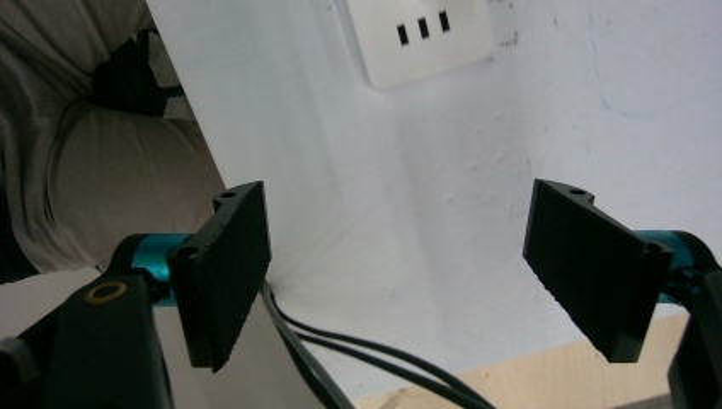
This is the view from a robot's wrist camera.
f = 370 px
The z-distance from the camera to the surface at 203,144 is forty-two centimetres.
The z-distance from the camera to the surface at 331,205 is thirty centimetres.
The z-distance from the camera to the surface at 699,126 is twenty-nine centimetres.
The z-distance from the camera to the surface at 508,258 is thirty-two centimetres.
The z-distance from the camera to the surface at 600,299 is eight centimetres.
